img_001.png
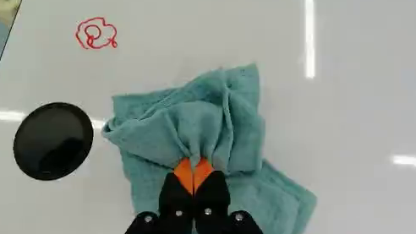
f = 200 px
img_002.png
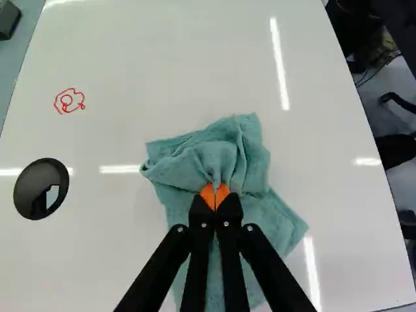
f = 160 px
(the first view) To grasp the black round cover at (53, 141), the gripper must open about 91 mm.
